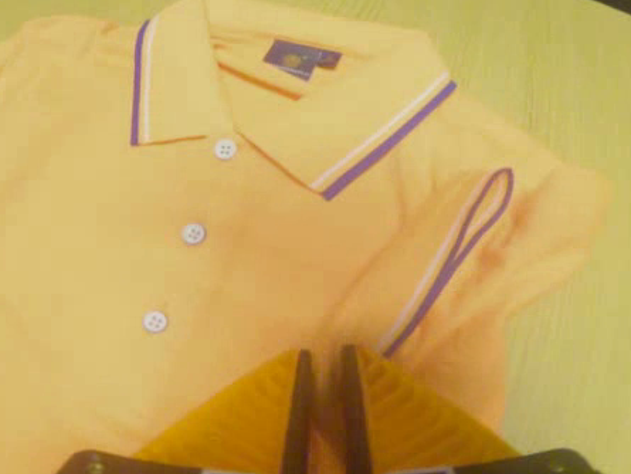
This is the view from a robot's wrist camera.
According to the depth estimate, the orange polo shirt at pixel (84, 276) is 7 inches from the camera.
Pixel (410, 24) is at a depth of 10 inches.
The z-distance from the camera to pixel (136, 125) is 8 inches.
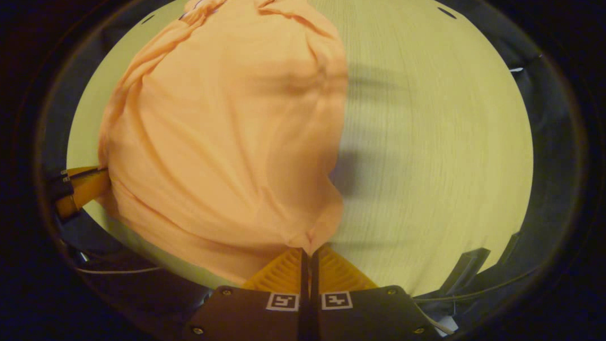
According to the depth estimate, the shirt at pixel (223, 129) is 5 inches from the camera.
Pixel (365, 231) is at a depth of 5 inches.
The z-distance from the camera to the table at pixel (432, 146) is 5 inches.
